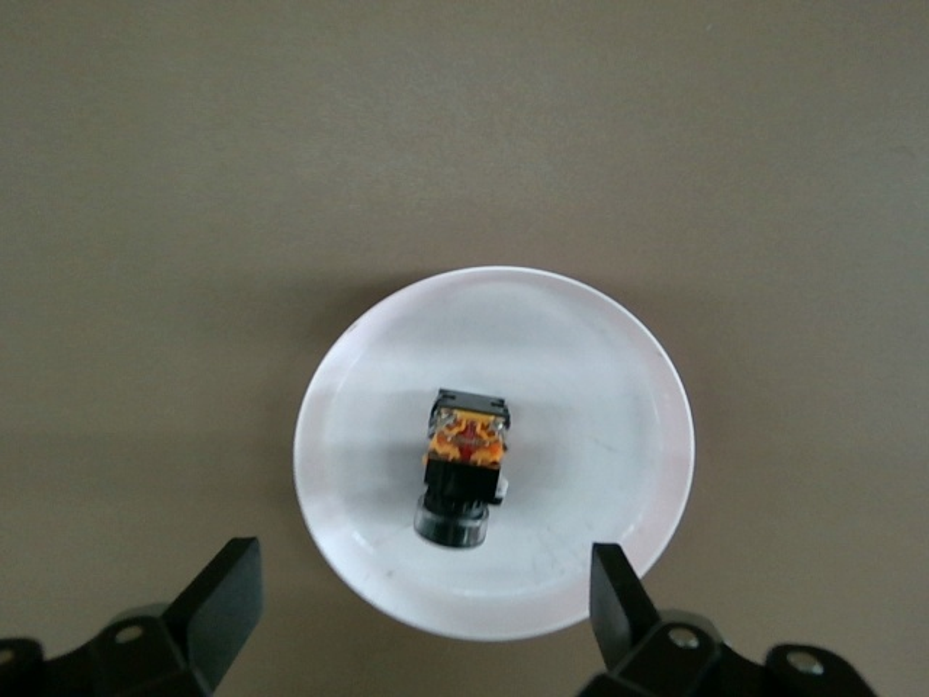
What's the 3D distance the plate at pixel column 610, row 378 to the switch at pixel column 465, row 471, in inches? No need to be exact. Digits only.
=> 3
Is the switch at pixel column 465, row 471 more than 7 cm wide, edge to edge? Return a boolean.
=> false
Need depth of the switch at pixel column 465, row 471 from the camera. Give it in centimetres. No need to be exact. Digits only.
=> 25
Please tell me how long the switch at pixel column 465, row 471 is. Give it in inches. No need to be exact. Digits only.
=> 3
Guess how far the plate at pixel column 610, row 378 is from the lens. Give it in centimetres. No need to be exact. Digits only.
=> 27
